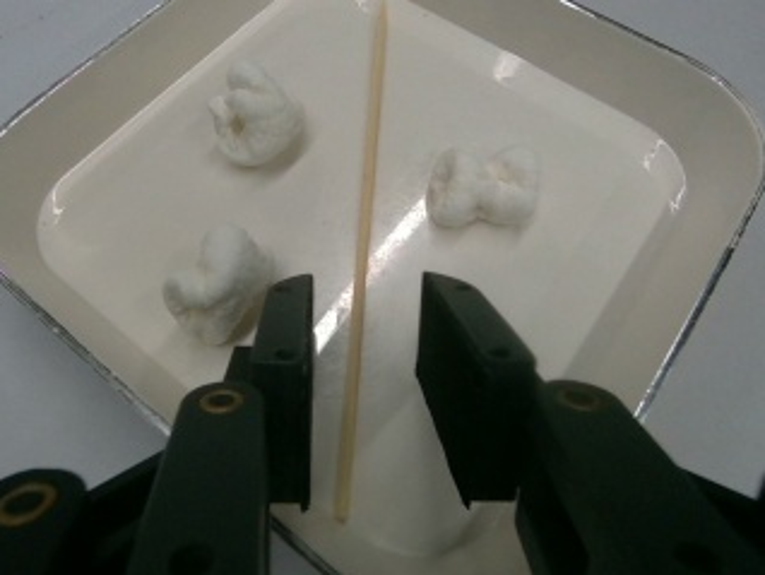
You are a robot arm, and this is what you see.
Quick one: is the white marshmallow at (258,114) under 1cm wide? no
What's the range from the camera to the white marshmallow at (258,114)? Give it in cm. 12.7cm
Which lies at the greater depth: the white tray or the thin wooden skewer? the white tray
